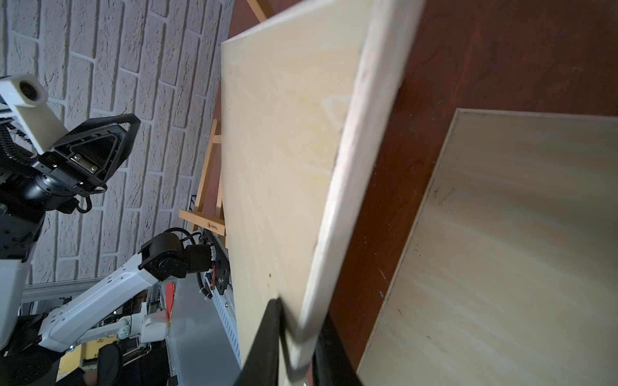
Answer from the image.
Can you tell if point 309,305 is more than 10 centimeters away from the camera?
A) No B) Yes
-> A
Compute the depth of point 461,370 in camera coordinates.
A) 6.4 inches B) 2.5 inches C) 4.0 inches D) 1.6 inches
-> A
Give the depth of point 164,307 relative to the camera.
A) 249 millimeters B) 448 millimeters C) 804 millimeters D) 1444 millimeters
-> C
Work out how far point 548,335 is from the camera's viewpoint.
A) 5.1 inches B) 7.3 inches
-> A
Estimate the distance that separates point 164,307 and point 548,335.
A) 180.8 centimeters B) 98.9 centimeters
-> B
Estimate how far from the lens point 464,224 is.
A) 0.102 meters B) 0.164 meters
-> B
